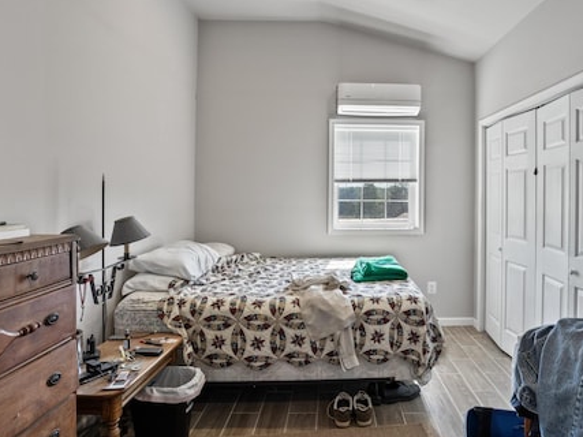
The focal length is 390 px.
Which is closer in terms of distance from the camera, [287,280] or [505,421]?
[505,421]

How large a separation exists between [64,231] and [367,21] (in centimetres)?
318

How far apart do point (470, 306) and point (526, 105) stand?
2.24 meters

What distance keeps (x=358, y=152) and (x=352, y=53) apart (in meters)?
1.05

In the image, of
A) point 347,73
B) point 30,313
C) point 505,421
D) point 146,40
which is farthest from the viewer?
point 347,73

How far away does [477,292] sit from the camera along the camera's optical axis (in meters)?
3.95

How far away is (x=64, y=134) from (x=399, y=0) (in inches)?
108

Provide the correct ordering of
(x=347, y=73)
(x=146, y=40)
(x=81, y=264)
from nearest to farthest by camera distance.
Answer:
(x=81, y=264) < (x=146, y=40) < (x=347, y=73)

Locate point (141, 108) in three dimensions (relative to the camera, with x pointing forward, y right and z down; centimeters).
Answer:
(302, -109, -82)

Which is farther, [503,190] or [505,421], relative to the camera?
[503,190]

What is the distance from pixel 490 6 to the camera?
284 centimetres

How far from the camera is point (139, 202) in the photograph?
305 centimetres

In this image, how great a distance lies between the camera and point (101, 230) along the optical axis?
8.40 feet

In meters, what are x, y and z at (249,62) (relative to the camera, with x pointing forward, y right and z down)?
(4.15, -0.43, -1.67)

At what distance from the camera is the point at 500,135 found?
3392mm

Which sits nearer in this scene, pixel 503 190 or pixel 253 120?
pixel 503 190

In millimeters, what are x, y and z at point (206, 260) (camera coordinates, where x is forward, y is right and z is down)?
(3281, -654, 324)

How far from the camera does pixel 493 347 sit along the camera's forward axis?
3504 millimetres

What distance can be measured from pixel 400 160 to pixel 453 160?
22.7 inches

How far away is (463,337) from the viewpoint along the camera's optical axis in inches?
148

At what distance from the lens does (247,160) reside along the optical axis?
13.8 ft

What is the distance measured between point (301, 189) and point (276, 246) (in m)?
0.67

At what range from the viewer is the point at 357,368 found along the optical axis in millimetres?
2553
